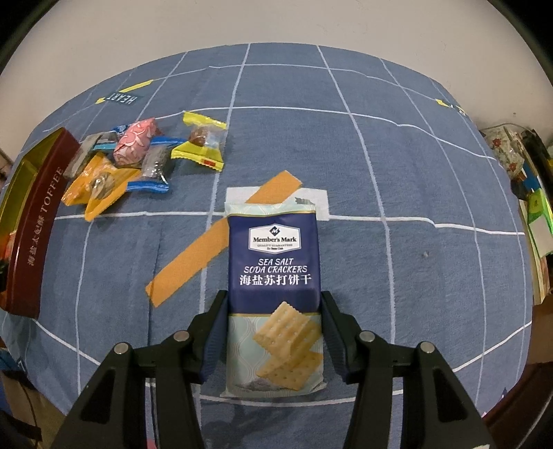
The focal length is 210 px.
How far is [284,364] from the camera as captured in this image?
9.5 cm

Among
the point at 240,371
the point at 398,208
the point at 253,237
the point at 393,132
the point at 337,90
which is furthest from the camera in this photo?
the point at 337,90

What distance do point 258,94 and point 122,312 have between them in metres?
0.25

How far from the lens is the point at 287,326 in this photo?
10.2 centimetres

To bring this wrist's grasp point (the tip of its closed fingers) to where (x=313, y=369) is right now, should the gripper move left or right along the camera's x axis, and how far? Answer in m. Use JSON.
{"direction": "right", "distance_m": 0.021}

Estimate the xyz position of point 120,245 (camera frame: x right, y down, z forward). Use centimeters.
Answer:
(-11.9, 0.5, 13.5)

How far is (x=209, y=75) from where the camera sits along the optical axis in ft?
0.72

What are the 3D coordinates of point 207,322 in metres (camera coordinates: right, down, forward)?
(-0.028, 0.036, 0.085)

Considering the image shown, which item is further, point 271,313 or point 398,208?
point 398,208

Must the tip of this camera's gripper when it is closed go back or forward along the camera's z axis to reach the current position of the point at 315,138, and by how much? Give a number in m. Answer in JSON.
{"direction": "forward", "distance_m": 0.041}

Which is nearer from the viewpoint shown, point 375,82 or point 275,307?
point 275,307

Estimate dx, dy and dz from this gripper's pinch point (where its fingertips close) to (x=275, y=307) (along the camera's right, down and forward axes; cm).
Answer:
(0.1, -0.1, -2.3)

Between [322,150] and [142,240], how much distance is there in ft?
0.53

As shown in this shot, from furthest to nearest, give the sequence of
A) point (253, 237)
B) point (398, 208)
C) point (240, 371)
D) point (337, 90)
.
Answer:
1. point (337, 90)
2. point (398, 208)
3. point (253, 237)
4. point (240, 371)

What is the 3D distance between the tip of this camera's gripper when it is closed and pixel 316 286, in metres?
0.03

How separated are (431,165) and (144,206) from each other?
0.890 ft

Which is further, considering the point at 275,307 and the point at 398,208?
the point at 398,208

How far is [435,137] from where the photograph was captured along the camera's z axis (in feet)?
0.60

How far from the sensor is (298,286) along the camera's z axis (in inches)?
4.34

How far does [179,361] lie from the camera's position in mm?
60

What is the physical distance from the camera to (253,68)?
0.22 metres

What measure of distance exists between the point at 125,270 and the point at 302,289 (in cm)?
12.6

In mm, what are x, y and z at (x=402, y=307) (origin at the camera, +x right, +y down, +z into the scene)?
(88, 46, 120)

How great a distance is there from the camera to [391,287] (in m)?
0.12

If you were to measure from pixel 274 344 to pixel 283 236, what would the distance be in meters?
0.06

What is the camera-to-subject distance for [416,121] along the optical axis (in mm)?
191

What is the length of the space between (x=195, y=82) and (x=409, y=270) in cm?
32.0
